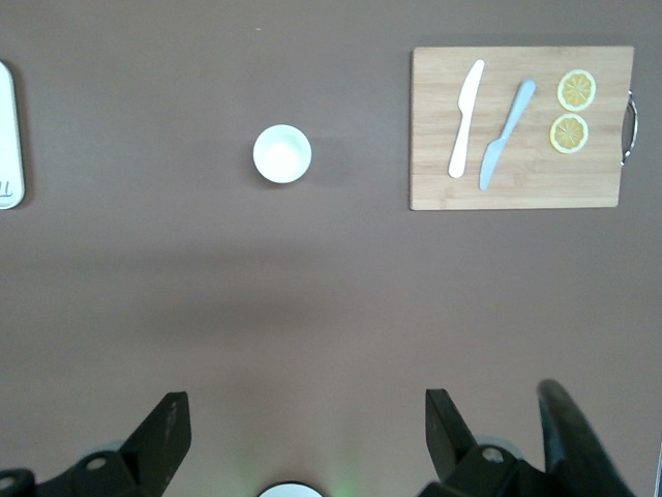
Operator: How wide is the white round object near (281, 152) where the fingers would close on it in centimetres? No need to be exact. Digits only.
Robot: 8
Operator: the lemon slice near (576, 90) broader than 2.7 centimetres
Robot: yes
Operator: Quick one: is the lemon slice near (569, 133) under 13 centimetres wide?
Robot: yes
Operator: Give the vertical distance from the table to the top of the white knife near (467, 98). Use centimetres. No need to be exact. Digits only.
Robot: 2
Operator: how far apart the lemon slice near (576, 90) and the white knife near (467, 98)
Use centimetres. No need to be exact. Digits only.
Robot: 17
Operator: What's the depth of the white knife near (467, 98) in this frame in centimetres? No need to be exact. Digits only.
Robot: 59
